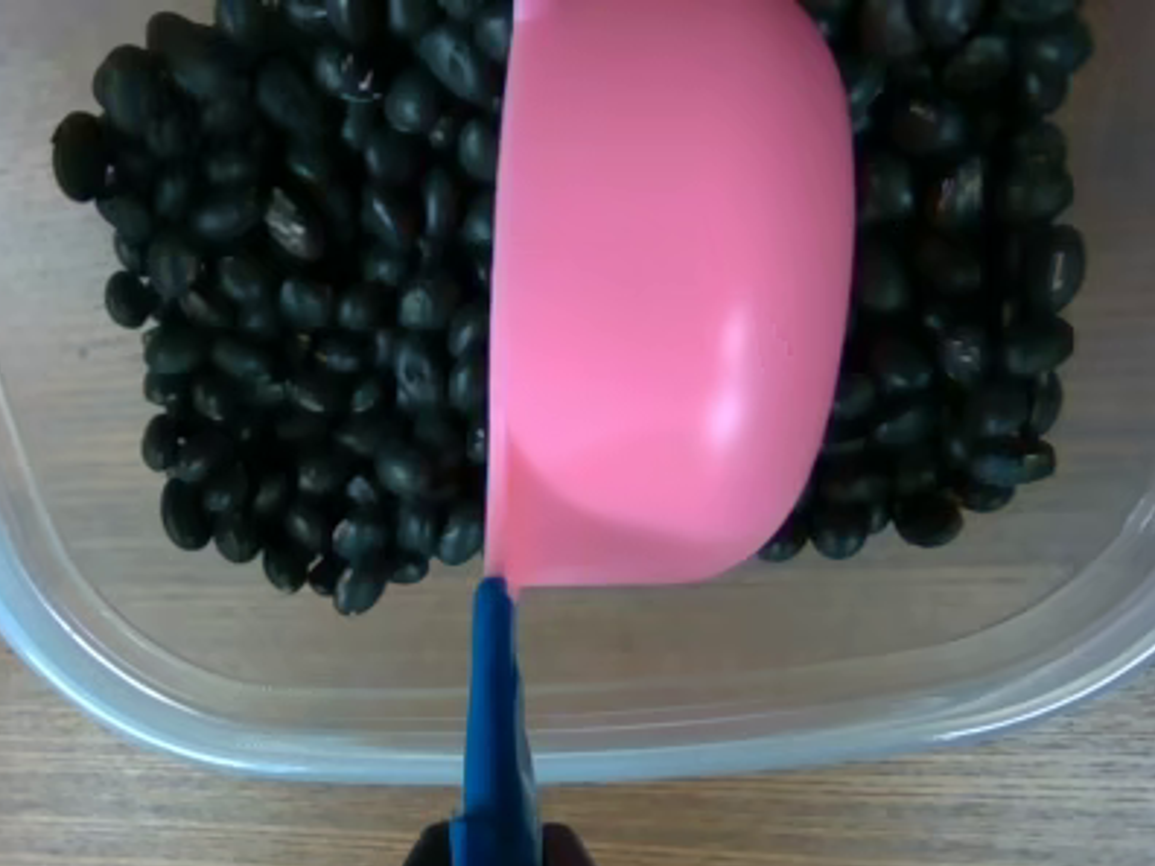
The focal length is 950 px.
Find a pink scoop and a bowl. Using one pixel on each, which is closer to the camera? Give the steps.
Pink scoop: at (678, 190), depth: about 10.4 cm
Bowl: at (809, 660), depth: about 19.9 cm
Comparison: 10.4 < 19.9
Closer to the camera: pink scoop
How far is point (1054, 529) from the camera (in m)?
0.182
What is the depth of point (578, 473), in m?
0.111
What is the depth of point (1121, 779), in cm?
20.2
